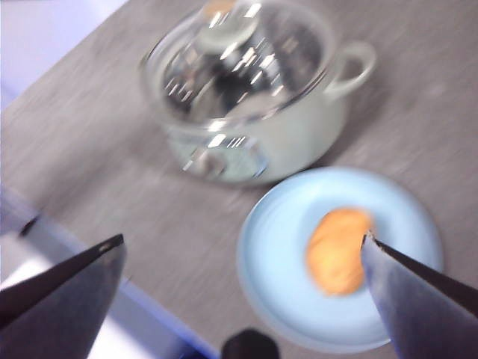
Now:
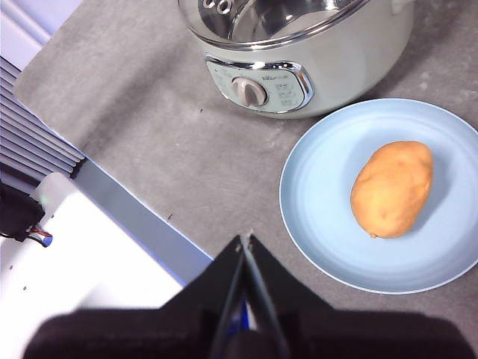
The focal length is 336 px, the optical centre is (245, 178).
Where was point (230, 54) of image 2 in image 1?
[190, 131]
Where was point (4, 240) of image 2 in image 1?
out of view
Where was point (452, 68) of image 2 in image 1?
[383, 143]
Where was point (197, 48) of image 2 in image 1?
[159, 120]
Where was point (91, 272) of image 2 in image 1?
hidden
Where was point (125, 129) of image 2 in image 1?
[83, 194]
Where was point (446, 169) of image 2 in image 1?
[384, 231]
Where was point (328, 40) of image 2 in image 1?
[278, 122]
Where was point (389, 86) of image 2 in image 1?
[332, 157]
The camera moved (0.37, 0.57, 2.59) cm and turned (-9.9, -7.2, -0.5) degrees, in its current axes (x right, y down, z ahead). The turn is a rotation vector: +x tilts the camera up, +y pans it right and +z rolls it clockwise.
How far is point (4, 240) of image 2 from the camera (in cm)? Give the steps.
In image 1: out of view, so can't triangulate
Depth by eye ≈ 53.2 cm
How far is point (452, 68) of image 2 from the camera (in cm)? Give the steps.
In image 1: (383, 143)
Lens distortion: small
Without the rotation = (383, 143) rotated by (9.9, 7.2, 0.5) degrees = (442, 80)
Shift in y = 80 − 68 = 12 px
Pixels from centre = 80 − 178 = -98 px
Depth = (focal length × move down − pixels from centre × move ahead) ÷ shift = (336 × 0.57 − (-98) × 2.59) ÷ 12 = (191.52 − (-253.82)) ÷ 12 = 445.34 ÷ 12 = 37.1 cm
